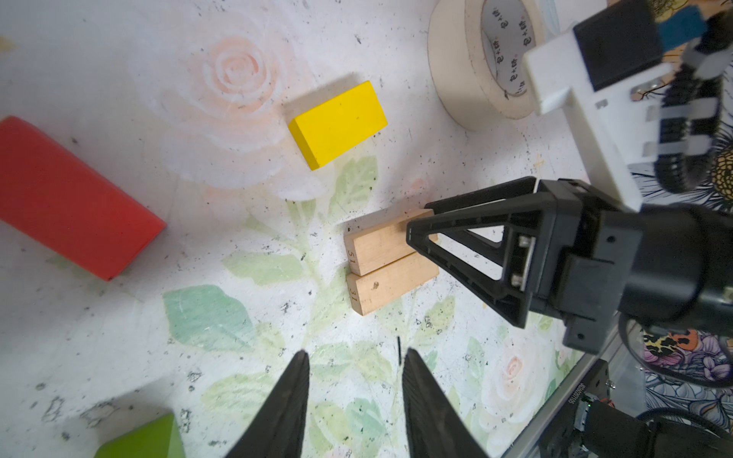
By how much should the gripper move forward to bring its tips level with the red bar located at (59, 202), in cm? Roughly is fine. 3 cm
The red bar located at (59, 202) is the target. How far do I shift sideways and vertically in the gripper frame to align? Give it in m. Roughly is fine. 0.12 m to the left / 0.05 m up
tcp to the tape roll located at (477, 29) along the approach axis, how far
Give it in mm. 168 mm
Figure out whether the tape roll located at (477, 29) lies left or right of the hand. Right
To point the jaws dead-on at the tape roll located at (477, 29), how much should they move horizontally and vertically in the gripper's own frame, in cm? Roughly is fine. 9 cm to the right / 12 cm up
